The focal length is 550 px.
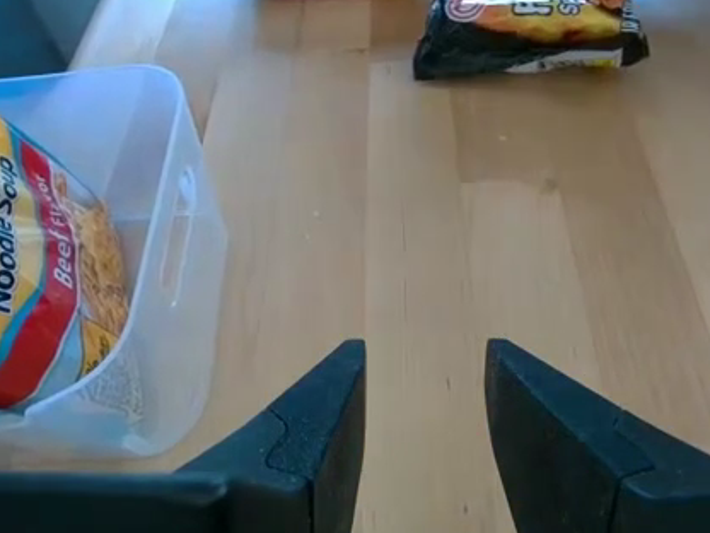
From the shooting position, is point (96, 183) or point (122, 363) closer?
point (122, 363)

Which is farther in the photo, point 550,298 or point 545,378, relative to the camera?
point 550,298

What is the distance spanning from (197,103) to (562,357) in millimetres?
250

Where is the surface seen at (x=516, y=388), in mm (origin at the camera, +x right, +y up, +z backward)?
(25, -19, -85)

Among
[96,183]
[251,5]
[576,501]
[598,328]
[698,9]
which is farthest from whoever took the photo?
[251,5]

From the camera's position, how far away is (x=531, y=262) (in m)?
0.25

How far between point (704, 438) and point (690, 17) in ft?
0.86

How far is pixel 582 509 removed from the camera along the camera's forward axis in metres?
0.06

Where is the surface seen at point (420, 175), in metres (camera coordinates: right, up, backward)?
(0.034, 0.047, -0.282)

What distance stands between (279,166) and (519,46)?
0.15 metres

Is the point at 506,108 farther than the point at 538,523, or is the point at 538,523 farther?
the point at 506,108

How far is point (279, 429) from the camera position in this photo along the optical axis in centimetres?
6.9

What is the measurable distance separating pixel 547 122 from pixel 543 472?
0.25 meters

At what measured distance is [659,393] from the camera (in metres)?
0.21

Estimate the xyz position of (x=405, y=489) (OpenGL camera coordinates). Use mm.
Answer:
(19, -81, -201)

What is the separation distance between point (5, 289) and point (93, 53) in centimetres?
25.1

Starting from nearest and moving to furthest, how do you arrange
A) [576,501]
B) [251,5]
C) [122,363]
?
[576,501]
[122,363]
[251,5]

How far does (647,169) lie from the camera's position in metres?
0.27

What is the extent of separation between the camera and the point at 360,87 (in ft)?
1.06

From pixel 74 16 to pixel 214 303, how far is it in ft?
0.82

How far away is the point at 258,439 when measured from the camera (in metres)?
0.07

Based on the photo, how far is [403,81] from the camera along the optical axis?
323 millimetres

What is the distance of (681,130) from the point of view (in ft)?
0.91
